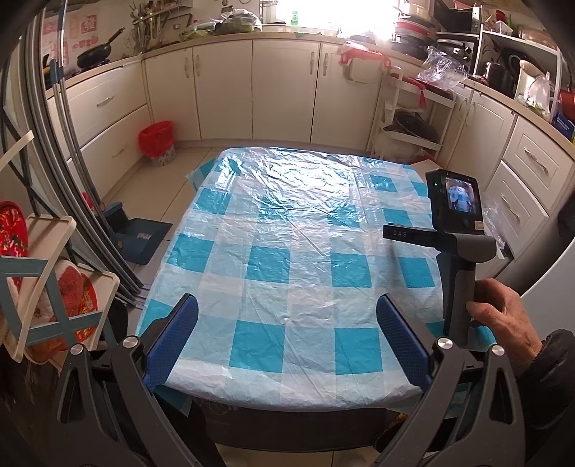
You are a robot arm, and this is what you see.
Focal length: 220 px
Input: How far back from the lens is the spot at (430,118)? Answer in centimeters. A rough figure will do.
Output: 101
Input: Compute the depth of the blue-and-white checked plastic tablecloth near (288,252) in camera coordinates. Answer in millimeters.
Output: 309
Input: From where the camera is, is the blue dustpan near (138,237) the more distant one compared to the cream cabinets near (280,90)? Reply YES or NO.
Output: NO.
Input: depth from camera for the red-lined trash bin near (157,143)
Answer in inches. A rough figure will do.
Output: 44
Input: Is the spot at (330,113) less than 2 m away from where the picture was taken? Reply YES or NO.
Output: YES.
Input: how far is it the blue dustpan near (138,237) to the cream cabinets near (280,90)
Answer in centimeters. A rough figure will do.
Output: 108
